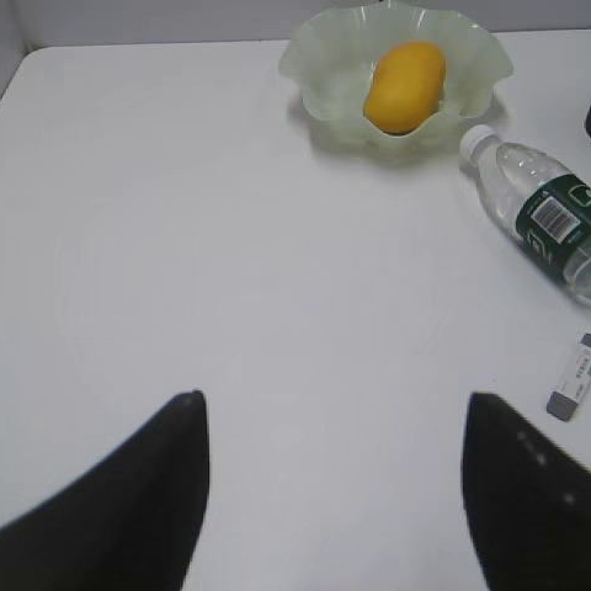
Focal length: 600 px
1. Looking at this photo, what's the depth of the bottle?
0.437 meters.
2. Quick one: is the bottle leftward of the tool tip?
No.
